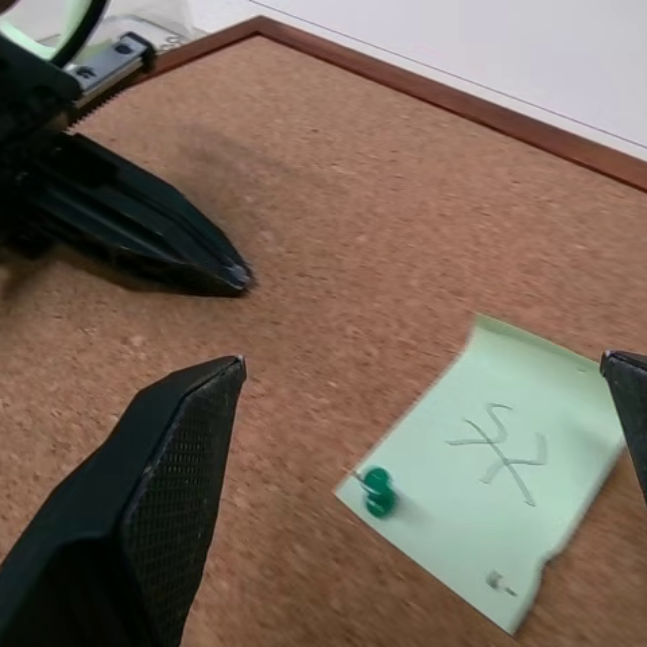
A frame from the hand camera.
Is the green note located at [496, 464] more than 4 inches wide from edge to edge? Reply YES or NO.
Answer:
NO
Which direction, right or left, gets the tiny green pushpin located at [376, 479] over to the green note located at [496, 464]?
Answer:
right
